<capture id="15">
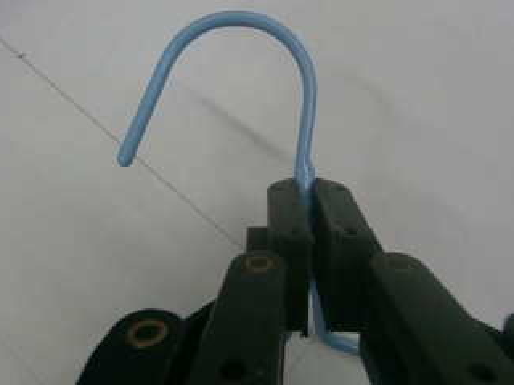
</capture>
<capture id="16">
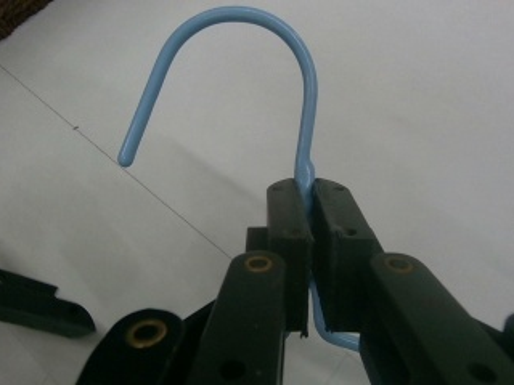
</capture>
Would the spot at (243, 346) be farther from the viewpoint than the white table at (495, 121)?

No

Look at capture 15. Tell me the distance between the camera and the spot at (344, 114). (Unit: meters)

0.157 m

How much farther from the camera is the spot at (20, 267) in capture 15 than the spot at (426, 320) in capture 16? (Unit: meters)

0.099 m

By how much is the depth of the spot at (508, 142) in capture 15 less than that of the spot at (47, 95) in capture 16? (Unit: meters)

0.070 m

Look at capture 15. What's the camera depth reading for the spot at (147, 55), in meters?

0.171 m

